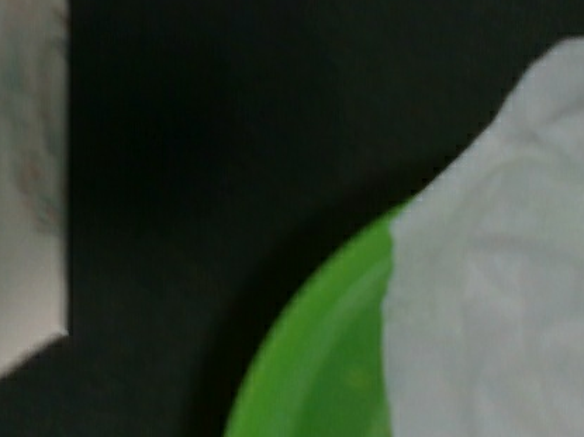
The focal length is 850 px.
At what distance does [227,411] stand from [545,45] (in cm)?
13.0

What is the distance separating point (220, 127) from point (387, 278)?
6.0cm

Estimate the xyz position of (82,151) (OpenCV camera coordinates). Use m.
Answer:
(-0.057, -0.018, 0.230)

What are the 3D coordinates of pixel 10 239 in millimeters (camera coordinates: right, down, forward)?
(-64, 5, 195)

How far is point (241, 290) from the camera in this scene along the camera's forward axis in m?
0.23

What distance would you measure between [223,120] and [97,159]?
36 mm

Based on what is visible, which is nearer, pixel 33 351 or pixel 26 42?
pixel 26 42

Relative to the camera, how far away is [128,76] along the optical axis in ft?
0.75

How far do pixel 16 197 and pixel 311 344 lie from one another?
81 millimetres

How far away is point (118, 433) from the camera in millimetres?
233

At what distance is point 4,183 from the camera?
190mm

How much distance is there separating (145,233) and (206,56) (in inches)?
2.00

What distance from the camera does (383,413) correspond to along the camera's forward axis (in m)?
0.23

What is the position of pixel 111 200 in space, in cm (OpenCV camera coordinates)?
(-4.9, -0.5, 23.1)

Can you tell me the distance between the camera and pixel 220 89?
23.0 cm

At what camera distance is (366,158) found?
23.0 centimetres

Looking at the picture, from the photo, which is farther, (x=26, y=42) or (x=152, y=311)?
(x=152, y=311)

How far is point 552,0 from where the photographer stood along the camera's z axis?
0.23 metres

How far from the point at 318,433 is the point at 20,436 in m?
0.08

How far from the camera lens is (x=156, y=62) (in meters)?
0.23
